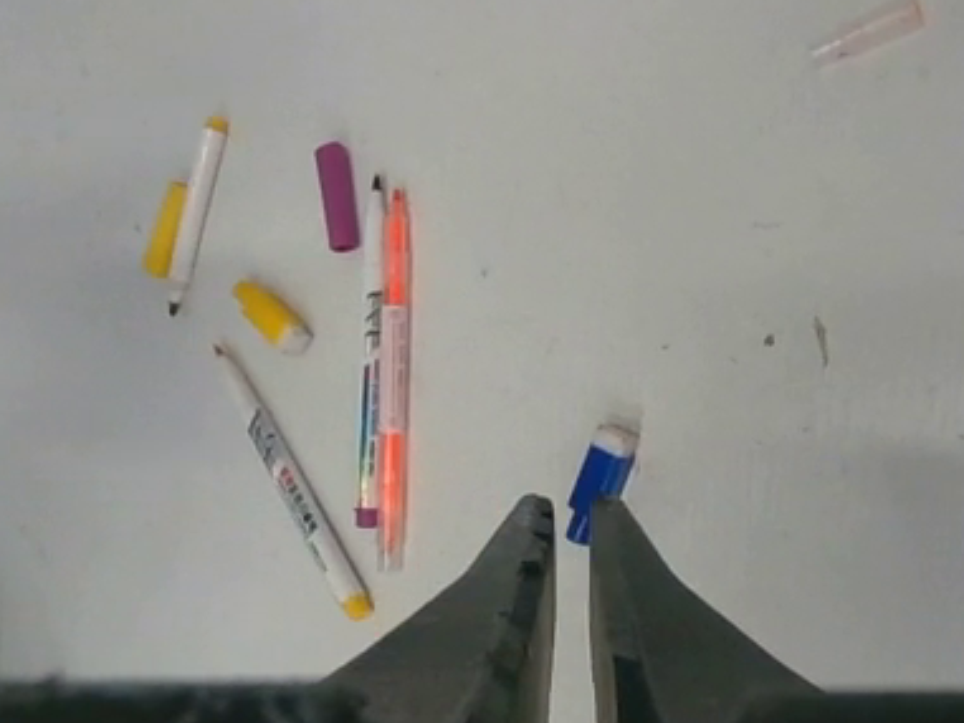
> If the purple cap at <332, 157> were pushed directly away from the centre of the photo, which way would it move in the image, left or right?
left
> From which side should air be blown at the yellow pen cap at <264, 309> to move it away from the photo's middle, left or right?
right
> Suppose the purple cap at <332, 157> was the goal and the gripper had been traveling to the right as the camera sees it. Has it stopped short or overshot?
overshot
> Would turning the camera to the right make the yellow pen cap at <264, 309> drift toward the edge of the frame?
yes
